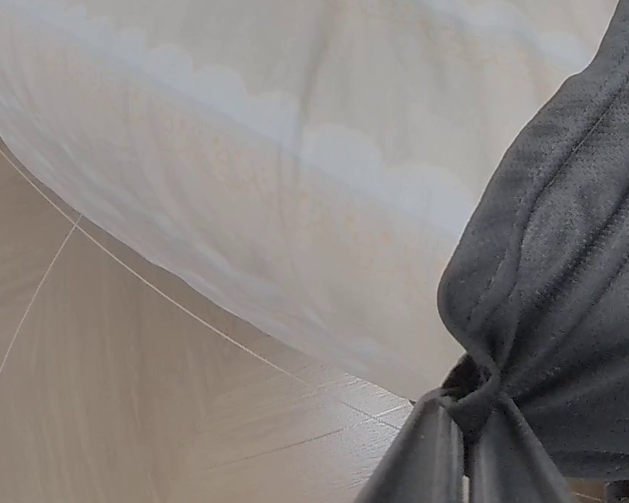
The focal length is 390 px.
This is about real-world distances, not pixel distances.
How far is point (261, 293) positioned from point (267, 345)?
15.81 inches

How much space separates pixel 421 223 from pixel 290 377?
46.4 centimetres

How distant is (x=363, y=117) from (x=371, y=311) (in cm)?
5.8

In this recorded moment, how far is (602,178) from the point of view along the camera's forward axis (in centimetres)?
8.3

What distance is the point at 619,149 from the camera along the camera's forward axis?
84 millimetres

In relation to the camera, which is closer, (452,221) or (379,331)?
(452,221)

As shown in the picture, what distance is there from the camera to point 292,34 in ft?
0.422

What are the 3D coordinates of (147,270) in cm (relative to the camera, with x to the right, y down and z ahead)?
(-26.5, 3.3, 63.9)

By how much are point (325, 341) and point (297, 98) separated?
0.328ft

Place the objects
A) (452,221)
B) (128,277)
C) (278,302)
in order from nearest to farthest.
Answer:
1. (452,221)
2. (278,302)
3. (128,277)

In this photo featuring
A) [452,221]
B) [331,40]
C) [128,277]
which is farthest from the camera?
[128,277]

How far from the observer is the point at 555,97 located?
9.6 centimetres

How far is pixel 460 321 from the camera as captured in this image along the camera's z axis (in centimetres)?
9.1

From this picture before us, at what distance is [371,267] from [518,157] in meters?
0.052

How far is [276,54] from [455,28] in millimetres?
63

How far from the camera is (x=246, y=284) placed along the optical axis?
16.9 cm

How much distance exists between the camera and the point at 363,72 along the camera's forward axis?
0.116 m

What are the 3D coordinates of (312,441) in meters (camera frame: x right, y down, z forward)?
(-0.014, 0.243, 0.498)

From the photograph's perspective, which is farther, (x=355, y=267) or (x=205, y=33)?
(x=205, y=33)

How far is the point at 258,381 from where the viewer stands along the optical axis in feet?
1.770

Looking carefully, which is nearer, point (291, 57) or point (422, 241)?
point (422, 241)

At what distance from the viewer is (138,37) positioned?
15.1cm

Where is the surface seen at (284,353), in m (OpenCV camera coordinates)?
(-0.043, 0.135, 0.539)
